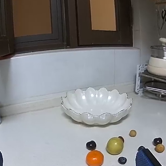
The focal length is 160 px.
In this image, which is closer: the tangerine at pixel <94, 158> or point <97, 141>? tangerine at pixel <94, 158>
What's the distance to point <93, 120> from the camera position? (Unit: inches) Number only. 20.7
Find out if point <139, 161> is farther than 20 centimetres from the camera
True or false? false
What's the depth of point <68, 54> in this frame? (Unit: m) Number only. 0.724
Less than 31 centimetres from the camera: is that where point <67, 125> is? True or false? false
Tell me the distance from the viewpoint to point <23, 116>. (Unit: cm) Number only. 64.6
